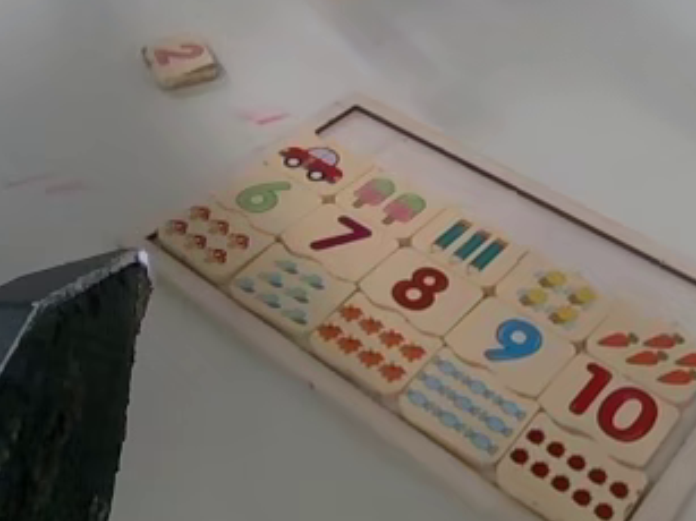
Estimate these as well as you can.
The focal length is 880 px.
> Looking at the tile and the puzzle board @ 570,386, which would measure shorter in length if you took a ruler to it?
tile
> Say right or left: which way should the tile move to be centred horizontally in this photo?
left
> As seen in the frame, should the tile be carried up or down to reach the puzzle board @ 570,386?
up
